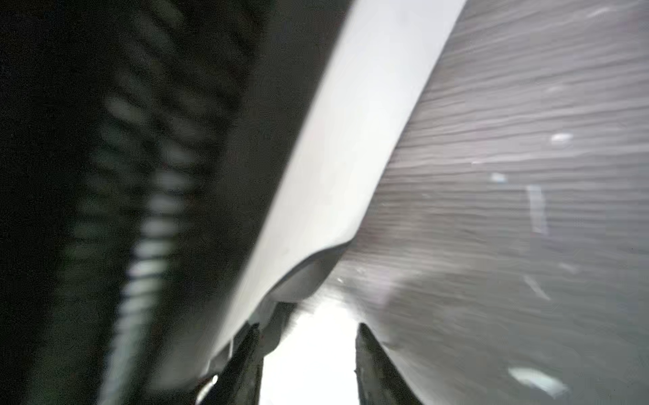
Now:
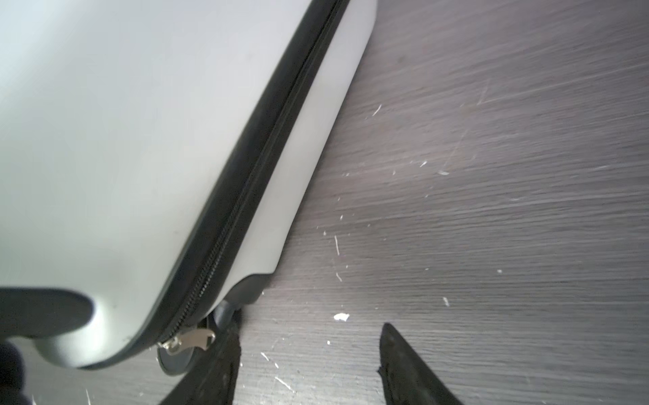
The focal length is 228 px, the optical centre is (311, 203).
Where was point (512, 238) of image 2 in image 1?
out of view
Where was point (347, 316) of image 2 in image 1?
[556, 386]
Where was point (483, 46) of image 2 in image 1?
out of view
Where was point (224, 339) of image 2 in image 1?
on the gripper
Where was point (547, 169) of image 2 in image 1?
out of view
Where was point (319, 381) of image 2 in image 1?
out of view
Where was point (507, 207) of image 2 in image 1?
out of view
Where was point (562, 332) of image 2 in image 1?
out of view
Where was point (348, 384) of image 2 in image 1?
out of view
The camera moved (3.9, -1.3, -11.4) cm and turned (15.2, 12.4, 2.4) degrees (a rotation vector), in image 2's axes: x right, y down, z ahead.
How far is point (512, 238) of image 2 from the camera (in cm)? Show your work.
Match in image 1: out of view, so can't triangulate
Depth ≈ 16.7 cm
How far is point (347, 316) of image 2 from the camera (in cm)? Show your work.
Match in image 1: (556, 386)
Lens distortion: small, but non-square pixels can throw off triangulation
Depth ≈ 19.0 cm
